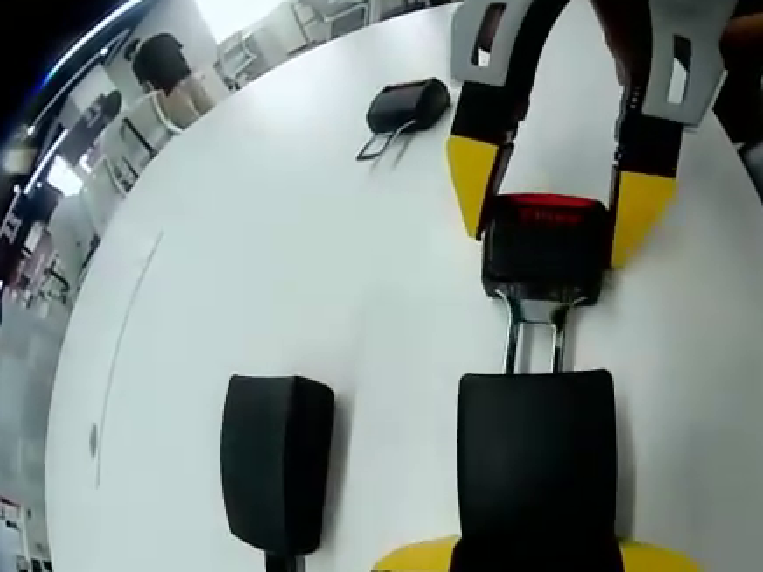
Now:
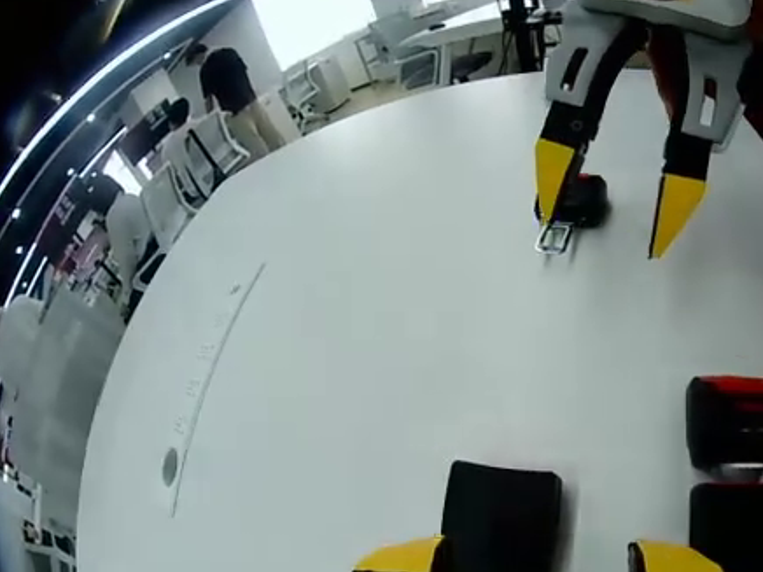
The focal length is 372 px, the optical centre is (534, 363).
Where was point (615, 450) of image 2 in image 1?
[399, 353]
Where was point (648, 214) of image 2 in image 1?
hidden
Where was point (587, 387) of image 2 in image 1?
[380, 287]
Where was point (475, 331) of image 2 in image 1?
[294, 250]
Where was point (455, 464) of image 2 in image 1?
[233, 377]
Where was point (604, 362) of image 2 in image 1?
[403, 259]
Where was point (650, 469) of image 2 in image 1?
[437, 374]
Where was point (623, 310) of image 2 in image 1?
[435, 202]
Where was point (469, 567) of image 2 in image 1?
[242, 485]
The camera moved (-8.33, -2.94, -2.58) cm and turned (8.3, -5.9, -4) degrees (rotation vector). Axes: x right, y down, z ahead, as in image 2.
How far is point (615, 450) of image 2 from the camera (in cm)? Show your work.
Match in image 1: (399, 353)
Lens distortion: small
With the camera's turn undone = (399, 353) rotated by (-8.3, 5.9, 4) degrees = (440, 399)
Shift in x = 440 - 615 = -175 px
Pixels from centre = 440 - 534 = -94 px
Depth = (focal length * move right - pixels from centre * move ahead) / shift = (372 * (-8.33) - (-94) * (-2.58)) / (-175) = (-3098.76 - 242.52) / (-175) = -3341.28 / (-175) = 19.1 cm
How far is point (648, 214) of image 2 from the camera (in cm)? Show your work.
Match in image 1: hidden, so can't triangulate
Estimated depth: about 26.2 cm
